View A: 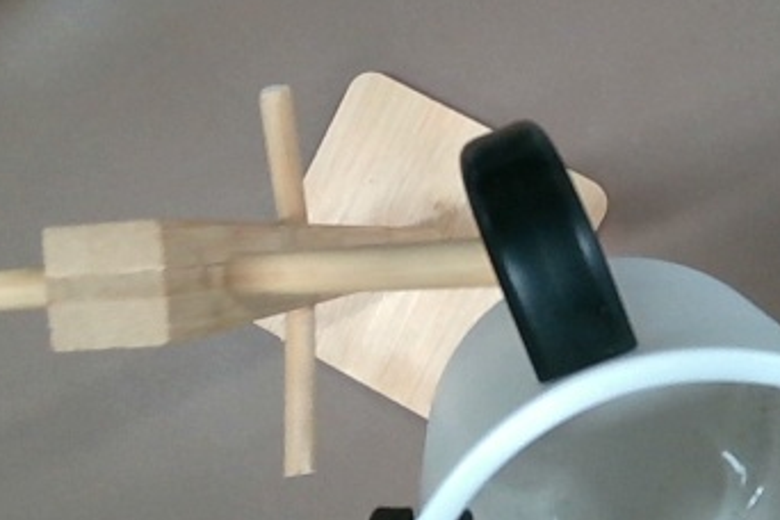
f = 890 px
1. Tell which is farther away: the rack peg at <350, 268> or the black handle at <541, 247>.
the rack peg
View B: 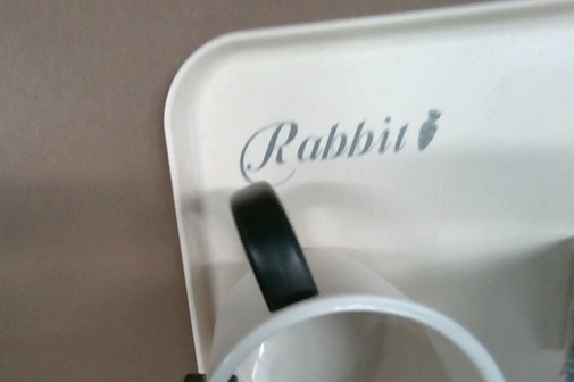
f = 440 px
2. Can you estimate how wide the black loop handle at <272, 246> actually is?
1.5 cm
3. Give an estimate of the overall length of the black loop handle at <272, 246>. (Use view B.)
3.6 cm
